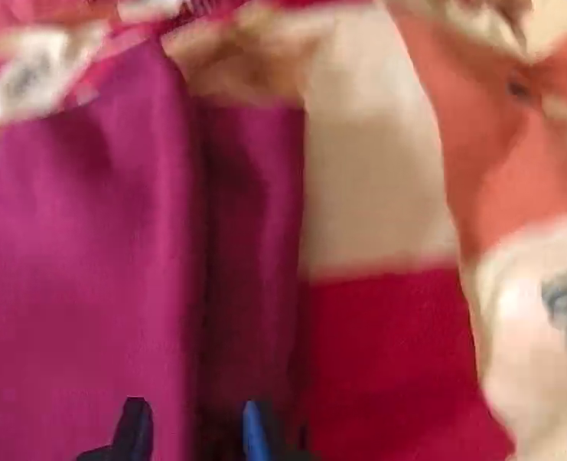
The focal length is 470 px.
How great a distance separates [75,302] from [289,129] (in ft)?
0.416

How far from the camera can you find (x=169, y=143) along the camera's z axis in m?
0.207

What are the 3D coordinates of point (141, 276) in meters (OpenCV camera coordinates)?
(-0.060, 0.019, 0.192)

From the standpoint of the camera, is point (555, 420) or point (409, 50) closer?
point (555, 420)

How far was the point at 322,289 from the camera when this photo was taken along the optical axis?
0.645 feet

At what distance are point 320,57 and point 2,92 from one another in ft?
0.983

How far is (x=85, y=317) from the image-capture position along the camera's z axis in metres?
0.188

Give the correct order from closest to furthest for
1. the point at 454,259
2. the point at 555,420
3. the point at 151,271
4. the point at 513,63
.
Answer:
the point at 555,420
the point at 151,271
the point at 454,259
the point at 513,63

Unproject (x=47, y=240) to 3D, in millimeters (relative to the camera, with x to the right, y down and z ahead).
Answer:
(-119, 3, 219)

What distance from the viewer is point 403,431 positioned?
0.522 feet

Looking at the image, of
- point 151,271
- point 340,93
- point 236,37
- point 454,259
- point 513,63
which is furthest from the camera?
point 513,63

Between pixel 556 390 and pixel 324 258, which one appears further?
pixel 324 258

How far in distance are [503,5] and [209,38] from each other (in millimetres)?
295

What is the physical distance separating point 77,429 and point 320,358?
102 mm

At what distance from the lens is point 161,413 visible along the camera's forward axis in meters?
0.154

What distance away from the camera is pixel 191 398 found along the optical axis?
0.505 ft

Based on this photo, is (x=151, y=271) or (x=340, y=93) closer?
(x=151, y=271)

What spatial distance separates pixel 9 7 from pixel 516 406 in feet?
2.886

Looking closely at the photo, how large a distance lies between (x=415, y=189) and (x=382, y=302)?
7.2 cm

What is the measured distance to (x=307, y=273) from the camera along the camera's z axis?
0.658 feet

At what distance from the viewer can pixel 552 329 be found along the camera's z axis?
17.8 cm

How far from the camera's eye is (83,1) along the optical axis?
0.642 meters

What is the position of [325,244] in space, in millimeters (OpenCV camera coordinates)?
(19, 6, 209)
